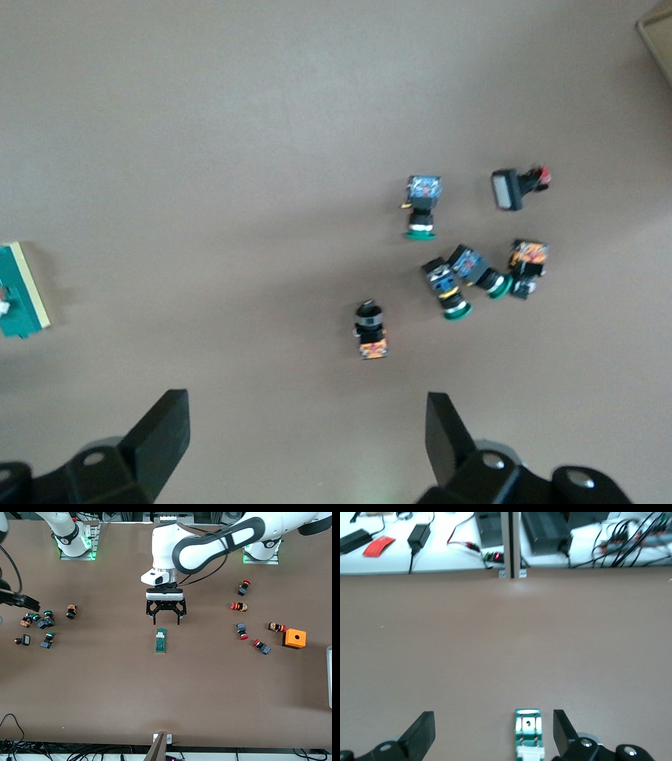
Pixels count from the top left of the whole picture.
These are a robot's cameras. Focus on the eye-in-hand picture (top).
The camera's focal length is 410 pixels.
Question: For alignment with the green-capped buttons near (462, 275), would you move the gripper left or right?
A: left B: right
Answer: B

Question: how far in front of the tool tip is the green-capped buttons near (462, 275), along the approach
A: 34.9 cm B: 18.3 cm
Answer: A

